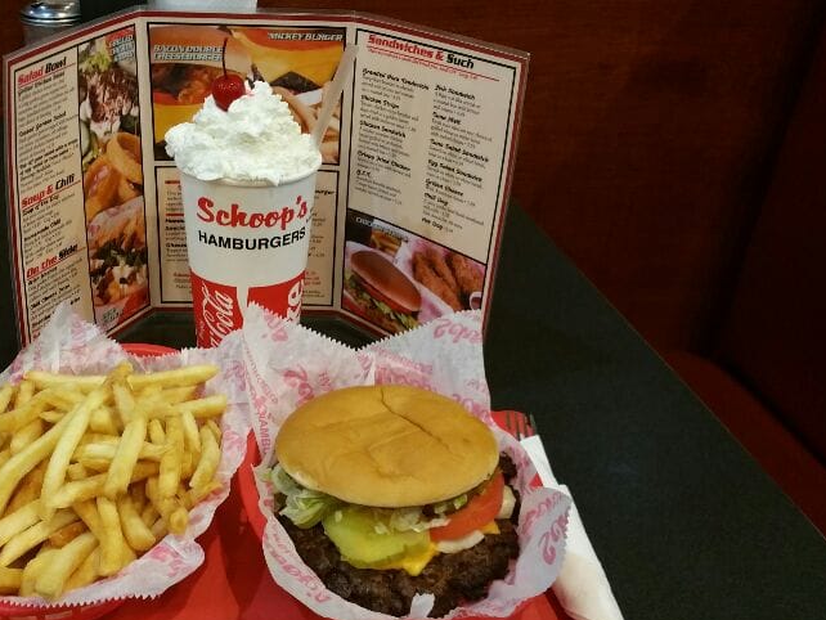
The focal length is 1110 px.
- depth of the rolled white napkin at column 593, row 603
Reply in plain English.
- Roughly 56.4 centimeters.
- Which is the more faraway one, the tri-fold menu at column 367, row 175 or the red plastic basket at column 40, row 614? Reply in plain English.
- The tri-fold menu, it's more distant.
